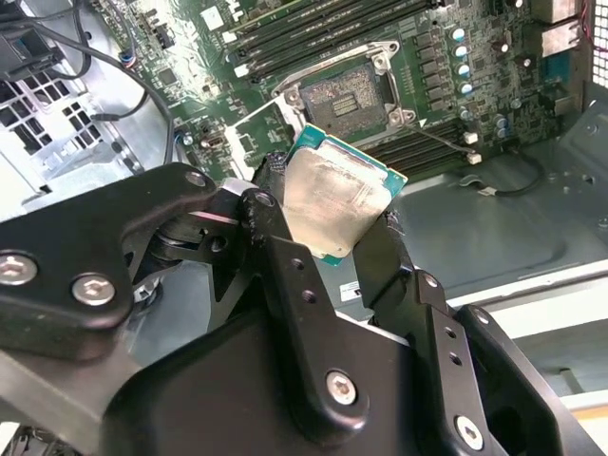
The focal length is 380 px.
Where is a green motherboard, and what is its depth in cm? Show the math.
Pixel: (376, 71)
Edges: (157, 89), (556, 89)
Size in the image = 556 − 157 = 399 px
True size ≈ 31.2 cm
Distance = focal length × true size ÷ size in the image = 380 × 31.2 ÷ 399 = 29.7 cm
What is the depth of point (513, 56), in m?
0.279
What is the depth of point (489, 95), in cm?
29.7
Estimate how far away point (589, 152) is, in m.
0.243
